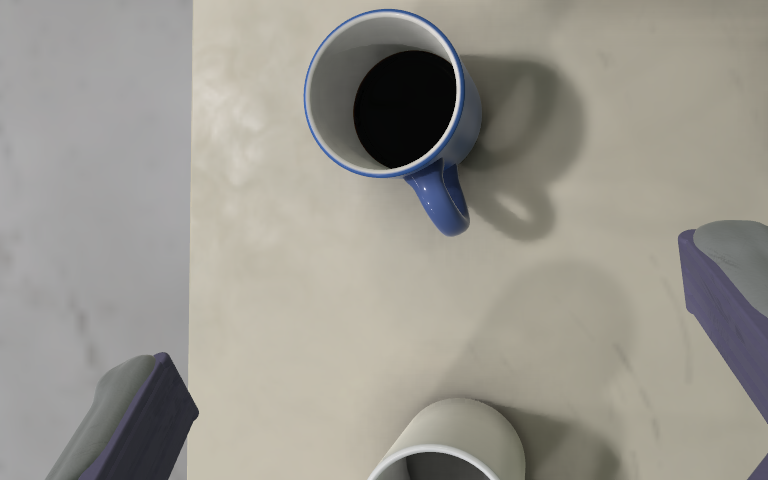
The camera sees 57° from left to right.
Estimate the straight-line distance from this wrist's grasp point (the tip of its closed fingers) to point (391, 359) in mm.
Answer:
319

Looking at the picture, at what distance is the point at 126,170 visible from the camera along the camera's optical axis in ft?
4.838

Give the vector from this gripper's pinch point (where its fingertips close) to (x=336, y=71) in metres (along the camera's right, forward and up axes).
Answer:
(-0.031, 0.241, 0.104)

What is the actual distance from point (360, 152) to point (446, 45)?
0.294 ft

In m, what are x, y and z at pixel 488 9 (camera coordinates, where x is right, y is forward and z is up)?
(0.062, 0.416, 0.136)

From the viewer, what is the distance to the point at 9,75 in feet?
5.028

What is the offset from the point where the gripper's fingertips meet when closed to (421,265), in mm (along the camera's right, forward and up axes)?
(17, 305, 0)

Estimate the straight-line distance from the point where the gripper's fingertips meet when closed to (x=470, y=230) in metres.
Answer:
0.301

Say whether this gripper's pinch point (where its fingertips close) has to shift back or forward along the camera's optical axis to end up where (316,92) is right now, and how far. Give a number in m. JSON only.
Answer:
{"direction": "forward", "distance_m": 0.225}

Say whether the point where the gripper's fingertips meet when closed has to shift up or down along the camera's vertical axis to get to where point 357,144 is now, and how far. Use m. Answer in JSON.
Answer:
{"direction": "up", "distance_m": 0.070}

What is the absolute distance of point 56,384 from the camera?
154.4cm

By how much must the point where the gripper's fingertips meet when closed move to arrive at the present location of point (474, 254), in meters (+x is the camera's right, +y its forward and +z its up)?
(0.048, 0.297, 0.007)

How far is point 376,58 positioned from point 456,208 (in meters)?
0.108

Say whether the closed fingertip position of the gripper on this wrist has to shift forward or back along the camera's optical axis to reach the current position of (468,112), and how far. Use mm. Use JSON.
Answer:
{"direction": "forward", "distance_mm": 221}

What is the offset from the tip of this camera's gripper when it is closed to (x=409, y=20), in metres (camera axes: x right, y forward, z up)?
(0.006, 0.204, 0.119)

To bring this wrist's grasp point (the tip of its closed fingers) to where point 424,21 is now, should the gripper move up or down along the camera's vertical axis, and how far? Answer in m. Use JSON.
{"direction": "up", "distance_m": 0.118}

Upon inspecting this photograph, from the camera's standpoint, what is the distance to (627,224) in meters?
0.403

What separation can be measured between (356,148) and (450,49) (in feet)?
0.293

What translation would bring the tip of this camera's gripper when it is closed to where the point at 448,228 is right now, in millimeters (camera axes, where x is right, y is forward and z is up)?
(26, 226, 21)

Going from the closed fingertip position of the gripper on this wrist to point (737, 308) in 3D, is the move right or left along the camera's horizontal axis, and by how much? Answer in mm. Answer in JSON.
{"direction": "right", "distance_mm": 42}
